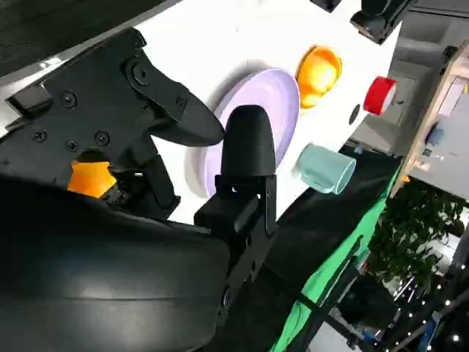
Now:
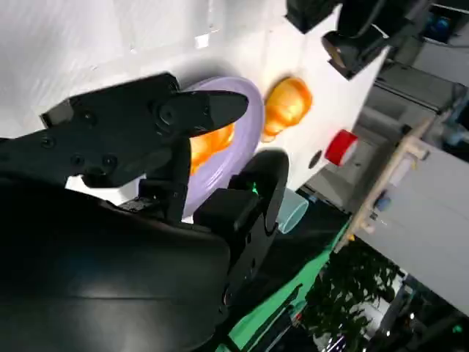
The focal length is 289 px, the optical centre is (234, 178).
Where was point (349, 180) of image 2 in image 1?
[393, 122]
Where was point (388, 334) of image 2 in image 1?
[462, 267]
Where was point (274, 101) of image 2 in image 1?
[305, 76]
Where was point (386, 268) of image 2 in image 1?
[450, 202]
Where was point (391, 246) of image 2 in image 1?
[452, 179]
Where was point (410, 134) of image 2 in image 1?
[455, 56]
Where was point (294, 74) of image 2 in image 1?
[321, 44]
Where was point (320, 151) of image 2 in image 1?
[358, 105]
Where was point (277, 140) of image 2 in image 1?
[314, 110]
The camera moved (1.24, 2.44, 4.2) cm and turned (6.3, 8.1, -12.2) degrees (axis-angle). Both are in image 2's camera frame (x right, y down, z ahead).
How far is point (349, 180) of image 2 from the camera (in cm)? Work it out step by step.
Same point in image 1: (393, 122)
Lens distortion: small
Without the rotation = (393, 122) rotated by (-6.3, -8.1, 12.2) degrees = (347, 185)
Disparity in y = 185 - 180 = 5 px, too small to triangulate
Depth by eye ≈ 207.4 cm
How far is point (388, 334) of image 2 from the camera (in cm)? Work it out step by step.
Same point in image 1: (462, 267)
Lens distortion: small
Without the rotation = (462, 267) rotated by (-6.3, -8.1, 12.2) degrees = (386, 334)
Disparity in x = 386 - 388 = -2 px, too small to triangulate
Depth by eye ≈ 395.2 cm
